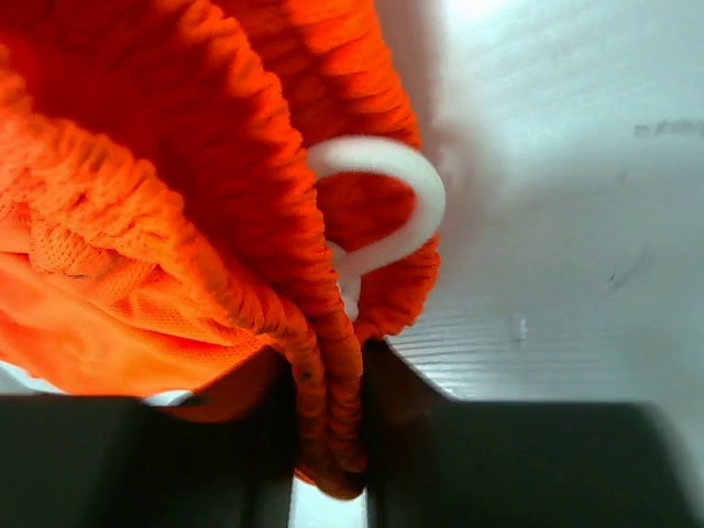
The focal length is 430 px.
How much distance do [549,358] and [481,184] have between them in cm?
6.1

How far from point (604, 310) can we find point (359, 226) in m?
0.07

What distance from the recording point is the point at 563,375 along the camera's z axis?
0.424ft

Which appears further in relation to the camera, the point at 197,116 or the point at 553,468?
the point at 197,116

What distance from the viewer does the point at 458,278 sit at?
123mm

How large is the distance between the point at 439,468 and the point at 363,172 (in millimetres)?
79

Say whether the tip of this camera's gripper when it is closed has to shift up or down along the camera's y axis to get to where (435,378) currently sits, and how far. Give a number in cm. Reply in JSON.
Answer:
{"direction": "down", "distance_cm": 2.4}

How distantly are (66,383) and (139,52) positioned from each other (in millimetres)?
179

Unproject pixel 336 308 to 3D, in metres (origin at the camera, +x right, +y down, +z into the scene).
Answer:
(-0.004, 0.008, 0.094)

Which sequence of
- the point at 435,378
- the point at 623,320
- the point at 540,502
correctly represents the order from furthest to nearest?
the point at 435,378, the point at 623,320, the point at 540,502

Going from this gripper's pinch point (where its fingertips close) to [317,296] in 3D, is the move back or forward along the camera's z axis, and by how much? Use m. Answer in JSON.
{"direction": "back", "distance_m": 0.058}

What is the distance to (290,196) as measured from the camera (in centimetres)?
8.8

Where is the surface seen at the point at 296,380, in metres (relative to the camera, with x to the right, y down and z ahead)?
(-0.012, 0.023, 0.092)

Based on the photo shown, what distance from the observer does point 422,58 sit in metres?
0.09

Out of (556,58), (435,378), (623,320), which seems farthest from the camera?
(435,378)

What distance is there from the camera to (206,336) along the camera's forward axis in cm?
14.0

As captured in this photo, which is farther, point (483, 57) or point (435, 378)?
point (435, 378)

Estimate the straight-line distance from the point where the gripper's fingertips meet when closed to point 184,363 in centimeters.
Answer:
5.6

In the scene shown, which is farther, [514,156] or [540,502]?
[514,156]

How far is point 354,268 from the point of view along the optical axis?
0.11 meters

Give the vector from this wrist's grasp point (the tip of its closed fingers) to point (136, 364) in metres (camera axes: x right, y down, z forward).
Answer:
(-0.081, 0.022, 0.024)

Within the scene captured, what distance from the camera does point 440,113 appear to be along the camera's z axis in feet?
0.31

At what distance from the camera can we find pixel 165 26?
80 mm

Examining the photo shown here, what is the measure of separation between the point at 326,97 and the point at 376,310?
0.178ft

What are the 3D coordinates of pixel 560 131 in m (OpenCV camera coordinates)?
(0.042, -0.028, 0.085)

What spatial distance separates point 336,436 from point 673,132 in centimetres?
9.3

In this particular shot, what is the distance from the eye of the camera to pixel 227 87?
8.3cm
